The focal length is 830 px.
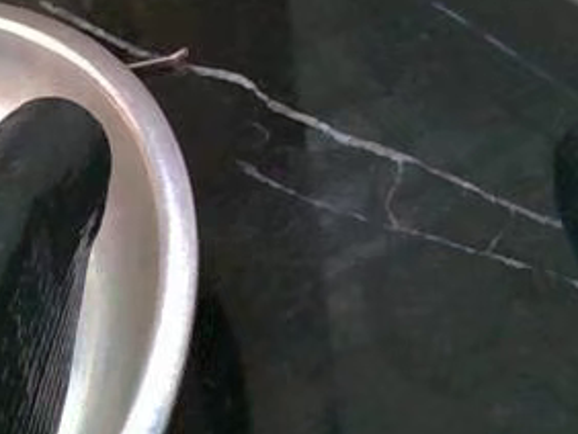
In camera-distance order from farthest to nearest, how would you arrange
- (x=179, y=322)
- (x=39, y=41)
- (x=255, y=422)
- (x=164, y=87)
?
(x=164, y=87) > (x=39, y=41) > (x=255, y=422) > (x=179, y=322)

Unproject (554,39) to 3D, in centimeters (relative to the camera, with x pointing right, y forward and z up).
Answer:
(7.0, 22.0, 4.7)

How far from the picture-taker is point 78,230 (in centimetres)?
8.3

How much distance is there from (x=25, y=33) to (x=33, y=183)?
117mm

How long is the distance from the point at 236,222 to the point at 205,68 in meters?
0.056

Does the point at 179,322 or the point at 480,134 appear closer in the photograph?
the point at 179,322

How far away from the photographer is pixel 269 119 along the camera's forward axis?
8.13 inches

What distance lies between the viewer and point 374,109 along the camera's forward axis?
20.6 cm

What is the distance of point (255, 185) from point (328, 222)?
0.067ft

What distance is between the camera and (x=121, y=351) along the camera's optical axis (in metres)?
0.149

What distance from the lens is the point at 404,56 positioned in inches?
8.61

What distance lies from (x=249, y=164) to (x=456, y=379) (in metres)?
0.069

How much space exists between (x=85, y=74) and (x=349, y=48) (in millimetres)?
81

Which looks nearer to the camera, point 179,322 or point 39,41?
point 179,322

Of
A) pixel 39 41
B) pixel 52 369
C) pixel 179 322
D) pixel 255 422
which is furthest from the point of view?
pixel 39 41

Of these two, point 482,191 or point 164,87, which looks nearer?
point 482,191

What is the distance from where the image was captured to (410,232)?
18.1cm

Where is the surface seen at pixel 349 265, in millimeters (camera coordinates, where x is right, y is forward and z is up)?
(12, 177, -10)

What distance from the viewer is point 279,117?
207 millimetres

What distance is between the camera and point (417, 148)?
0.645ft

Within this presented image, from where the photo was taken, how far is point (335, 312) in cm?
16.9

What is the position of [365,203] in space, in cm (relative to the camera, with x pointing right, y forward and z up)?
(1.7, 18.7, 0.3)

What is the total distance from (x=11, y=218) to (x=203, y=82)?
151mm
